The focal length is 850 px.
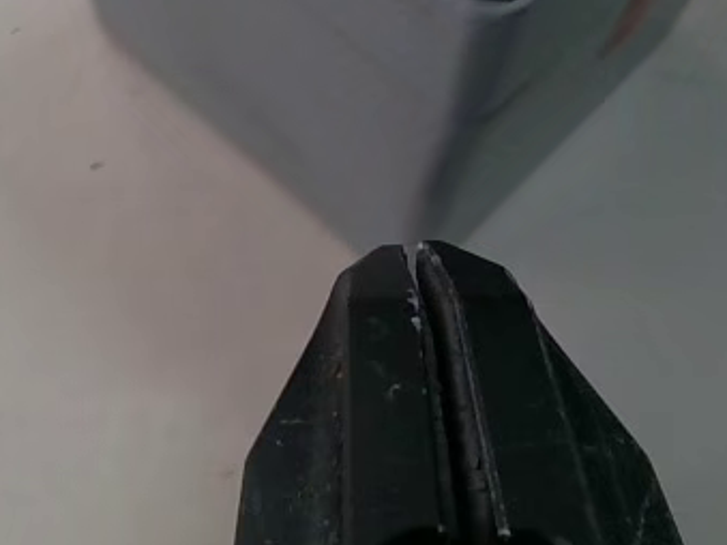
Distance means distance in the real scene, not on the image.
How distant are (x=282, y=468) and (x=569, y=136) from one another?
97 millimetres

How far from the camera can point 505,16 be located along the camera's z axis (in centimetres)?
8.0

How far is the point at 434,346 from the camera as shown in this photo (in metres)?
0.074

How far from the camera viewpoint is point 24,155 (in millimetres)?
135

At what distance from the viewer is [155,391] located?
0.120 metres

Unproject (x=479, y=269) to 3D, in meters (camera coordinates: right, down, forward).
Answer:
(0.011, 0.000, 0.081)

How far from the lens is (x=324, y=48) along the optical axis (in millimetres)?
98

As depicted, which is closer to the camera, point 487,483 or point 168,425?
point 487,483

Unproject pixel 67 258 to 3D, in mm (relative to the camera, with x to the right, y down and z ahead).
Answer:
(-45, -2, 128)

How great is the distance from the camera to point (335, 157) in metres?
0.117

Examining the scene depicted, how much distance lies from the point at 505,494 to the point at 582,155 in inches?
3.76

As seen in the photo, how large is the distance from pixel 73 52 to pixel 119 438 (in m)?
0.068

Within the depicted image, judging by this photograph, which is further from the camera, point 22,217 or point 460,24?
point 22,217

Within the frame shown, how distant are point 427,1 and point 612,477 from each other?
0.046 m

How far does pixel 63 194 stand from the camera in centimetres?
13.2

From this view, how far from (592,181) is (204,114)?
0.066m

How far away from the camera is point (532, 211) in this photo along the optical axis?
5.48 inches

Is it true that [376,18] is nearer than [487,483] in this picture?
No

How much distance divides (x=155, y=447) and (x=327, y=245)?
0.039 meters

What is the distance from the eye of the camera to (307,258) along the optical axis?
13.1cm

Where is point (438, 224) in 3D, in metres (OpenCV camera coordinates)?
(0.011, -0.007, 0.121)

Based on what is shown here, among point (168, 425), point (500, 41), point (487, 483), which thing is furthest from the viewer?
point (168, 425)

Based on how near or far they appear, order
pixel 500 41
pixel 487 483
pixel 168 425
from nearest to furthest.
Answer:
pixel 487 483 < pixel 500 41 < pixel 168 425
